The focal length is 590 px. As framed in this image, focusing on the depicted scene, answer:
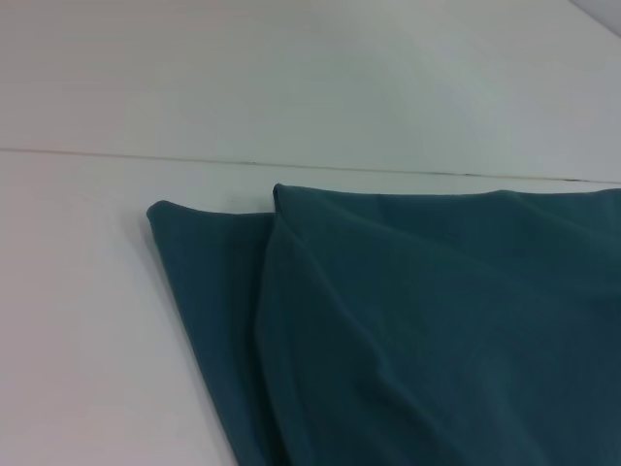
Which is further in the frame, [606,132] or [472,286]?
[606,132]

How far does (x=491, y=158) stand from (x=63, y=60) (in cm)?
31.9

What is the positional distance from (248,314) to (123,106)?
172 mm

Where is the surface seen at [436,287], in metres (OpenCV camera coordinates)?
(0.071, 0.027, 0.317)

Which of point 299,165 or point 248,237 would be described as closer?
point 248,237

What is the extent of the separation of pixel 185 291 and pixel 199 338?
1.01 inches

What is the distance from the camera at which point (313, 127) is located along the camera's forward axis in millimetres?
417

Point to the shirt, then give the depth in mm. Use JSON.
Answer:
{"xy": [437, 331], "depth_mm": 291}

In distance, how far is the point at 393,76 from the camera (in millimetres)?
533

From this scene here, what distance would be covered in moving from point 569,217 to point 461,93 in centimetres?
18.2

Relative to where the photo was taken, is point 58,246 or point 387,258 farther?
point 387,258

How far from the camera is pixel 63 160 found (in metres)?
0.307

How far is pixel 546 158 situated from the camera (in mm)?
506

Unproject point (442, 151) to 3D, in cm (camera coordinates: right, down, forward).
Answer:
(10.6, -6.5, 45.4)

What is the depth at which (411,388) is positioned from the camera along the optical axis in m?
0.258

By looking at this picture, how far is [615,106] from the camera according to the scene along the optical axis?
68.0cm

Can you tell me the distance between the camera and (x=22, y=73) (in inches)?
13.87

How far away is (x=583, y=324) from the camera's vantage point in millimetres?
335
